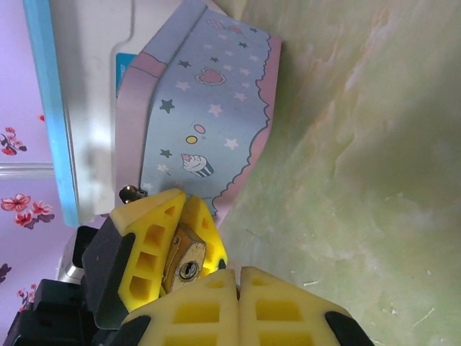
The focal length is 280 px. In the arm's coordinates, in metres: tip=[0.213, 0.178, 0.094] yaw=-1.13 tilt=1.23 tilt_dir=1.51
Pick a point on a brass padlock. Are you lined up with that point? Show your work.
Brass padlock: at (185, 267)
Spot straight below the gripper: (412, 254)
Offset right in the image ~ -0.043 m
Offset up in the image ~ -0.005 m
Image right, in the arm's axes = (cos(yaw), sin(yaw)) = (cos(-1.13), sin(-1.13)) = (0.427, -0.904)
Image up, in the arm's axes = (-sin(yaw), cos(yaw)) = (0.904, 0.427)
Move = offset right * image right + offset up * image up = -0.043 * (0.427, -0.904) + (-0.005) * (0.904, 0.427) = (-0.023, 0.037) m
Goal = tip + move = (0.213, 0.178) + (-0.023, 0.037) = (0.190, 0.215) m
Length of the move = sqrt((-0.023)**2 + 0.037**2) = 0.044 m
Lined up (within 0.02 m)? 0.044 >= 0.02, so no
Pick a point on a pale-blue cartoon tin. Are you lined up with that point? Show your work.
Pale-blue cartoon tin: at (209, 122)
Spot straight below the gripper: (412, 254)
Offset right in the image ~ -0.047 m
Offset up in the image ~ 0.064 m
Image right, in the arm's axes = (cos(yaw), sin(yaw)) = (cos(-1.13), sin(-1.13)) = (0.427, -0.904)
Image up, in the arm's axes = (-sin(yaw), cos(yaw)) = (0.904, 0.427)
Move = offset right * image right + offset up * image up = -0.047 * (0.427, -0.904) + 0.064 * (0.904, 0.427) = (0.038, 0.070) m
Goal = tip + move = (0.213, 0.178) + (0.038, 0.070) = (0.251, 0.248) m
Length of the move = sqrt(0.038**2 + 0.070**2) = 0.080 m
Lined up (within 0.02 m)? 0.080 >= 0.02, so no
